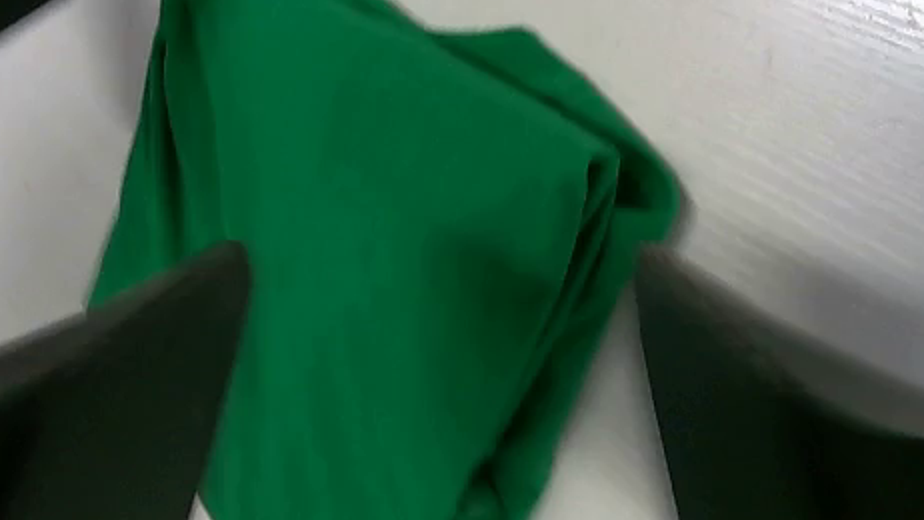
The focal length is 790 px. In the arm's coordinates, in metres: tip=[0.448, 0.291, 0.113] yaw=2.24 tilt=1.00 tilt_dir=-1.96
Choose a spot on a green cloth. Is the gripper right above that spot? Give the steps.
Green cloth: at (443, 205)
Spot straight below the gripper: (637, 216)
Error right in the image ≈ -0.049 m
Error up in the image ≈ 0.002 m
Image right, in the arm's axes = (cos(yaw), sin(yaw)) = (cos(2.24), sin(2.24)) = (-0.620, 0.784)
Image up, in the arm's axes = (-sin(yaw), cos(yaw)) = (-0.784, -0.620)
Move = error right × image right + error up × image up = -0.049 × (-0.620, 0.784) + 0.002 × (-0.784, -0.620) = (0.029, -0.040) m
Goal = tip + move = (0.448, 0.291) + (0.029, -0.040) = (0.477, 0.251) m
Distance to move = √(0.029² + (-0.040)²) = 0.049 m
Lined up (within 0.02 m)? 0.049 ≥ 0.02, so no
